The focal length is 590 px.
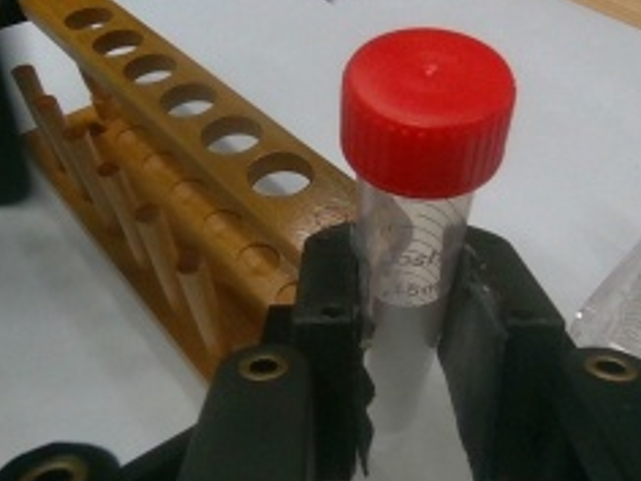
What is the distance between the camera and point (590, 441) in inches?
2.33

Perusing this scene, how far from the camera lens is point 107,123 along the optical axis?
0.342 metres

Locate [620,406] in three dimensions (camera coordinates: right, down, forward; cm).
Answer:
(3.2, 1.8, 6.1)

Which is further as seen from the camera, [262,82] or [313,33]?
[313,33]

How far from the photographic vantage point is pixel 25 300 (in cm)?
28.0

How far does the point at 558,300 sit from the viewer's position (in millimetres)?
266

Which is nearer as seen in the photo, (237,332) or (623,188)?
(237,332)

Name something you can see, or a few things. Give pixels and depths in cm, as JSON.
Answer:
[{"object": "red cap", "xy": [427, 110], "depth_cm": 5.4}]

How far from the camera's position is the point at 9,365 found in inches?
10.09

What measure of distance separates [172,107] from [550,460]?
207 millimetres

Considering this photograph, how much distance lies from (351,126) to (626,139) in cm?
33.6

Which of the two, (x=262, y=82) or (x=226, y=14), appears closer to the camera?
(x=262, y=82)

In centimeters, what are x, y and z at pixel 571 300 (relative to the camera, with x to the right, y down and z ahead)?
(11.5, 2.7, 26.6)

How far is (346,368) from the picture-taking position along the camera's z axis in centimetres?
7.4

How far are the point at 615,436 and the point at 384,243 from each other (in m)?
0.032

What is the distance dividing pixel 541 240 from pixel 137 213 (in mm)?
193

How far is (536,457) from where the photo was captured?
79mm

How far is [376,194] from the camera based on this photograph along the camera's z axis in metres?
0.066
